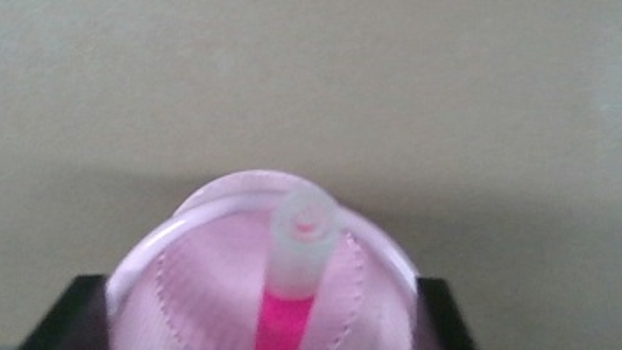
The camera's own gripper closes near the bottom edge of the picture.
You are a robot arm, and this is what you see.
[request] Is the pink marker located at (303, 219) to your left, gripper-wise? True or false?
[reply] false
